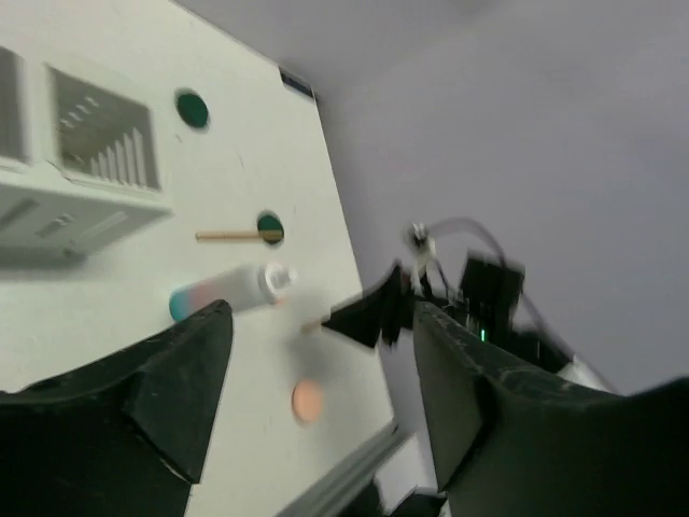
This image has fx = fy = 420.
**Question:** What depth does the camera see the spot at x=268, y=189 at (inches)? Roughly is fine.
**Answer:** roughly 26 in

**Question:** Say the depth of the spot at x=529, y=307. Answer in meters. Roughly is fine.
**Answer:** roughly 0.74 m

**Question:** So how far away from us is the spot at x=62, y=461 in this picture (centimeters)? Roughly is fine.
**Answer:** roughly 6 cm

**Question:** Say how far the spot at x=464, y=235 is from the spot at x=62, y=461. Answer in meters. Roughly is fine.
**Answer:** roughly 0.79 m

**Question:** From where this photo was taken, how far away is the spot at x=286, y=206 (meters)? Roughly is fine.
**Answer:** roughly 0.70 m

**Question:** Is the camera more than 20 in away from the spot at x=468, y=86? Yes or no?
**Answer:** yes

